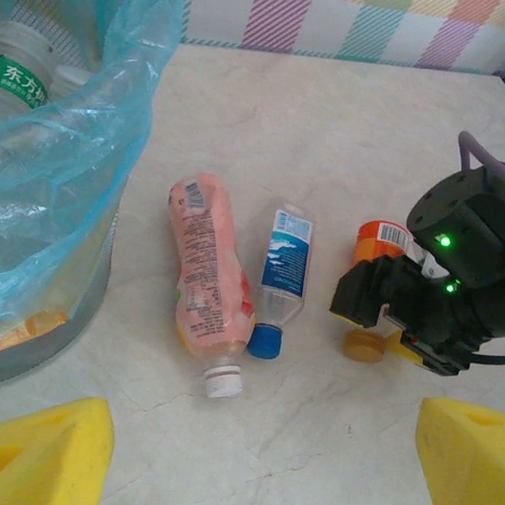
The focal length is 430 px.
Starting at the gripper's fingertips, how far do you go along each camera axis (x right, y up, z backward) to get to the pink bottle? Answer in m as x, y, z.
(-0.045, 0.018, -0.266)

